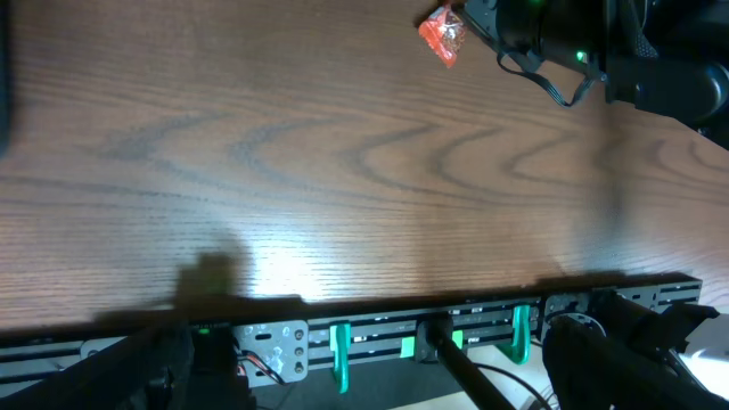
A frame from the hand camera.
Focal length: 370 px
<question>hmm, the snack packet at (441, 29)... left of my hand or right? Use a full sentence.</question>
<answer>To reach the snack packet at (441, 29), the hand has to go right.</answer>
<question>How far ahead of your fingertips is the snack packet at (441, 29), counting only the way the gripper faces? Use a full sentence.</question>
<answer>Depth-wise, along the approach, the snack packet at (441, 29) lies in front of the fingers by 35.6 centimeters.</answer>
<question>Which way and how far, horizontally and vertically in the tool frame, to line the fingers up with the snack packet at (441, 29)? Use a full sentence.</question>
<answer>The alignment correction needed for the snack packet at (441, 29) in the gripper's own frame is 7.7 centimeters right and 6.9 centimeters up.</answer>
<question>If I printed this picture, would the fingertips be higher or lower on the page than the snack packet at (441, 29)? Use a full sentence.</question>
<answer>The fingertips are lower in the picture.</answer>
